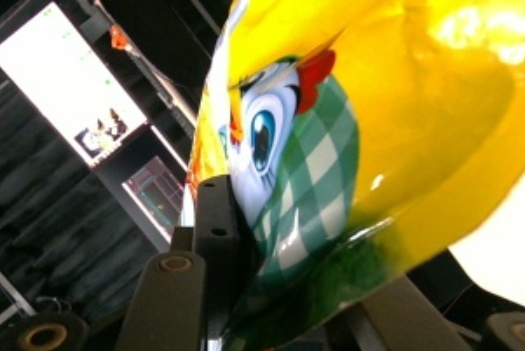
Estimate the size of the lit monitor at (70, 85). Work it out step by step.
Actual size: about 83.2 cm
Edges: (21, 28), (121, 144)
Size in the image = sqrt((121 - 21)^2 + (144 - 28)^2) = 153 px
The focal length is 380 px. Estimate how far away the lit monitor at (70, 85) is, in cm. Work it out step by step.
Depth = focal length * actual size / size in the image = 380 * 83.2 / 153 = 206.6 cm
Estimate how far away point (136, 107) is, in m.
2.065
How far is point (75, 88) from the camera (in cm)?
205.3
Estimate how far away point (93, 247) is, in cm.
256.1
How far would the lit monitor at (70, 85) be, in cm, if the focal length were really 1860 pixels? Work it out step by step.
Depth = focal length * actual size / size in the image = 1860 * 83.2 / 153 = 1011.5 cm
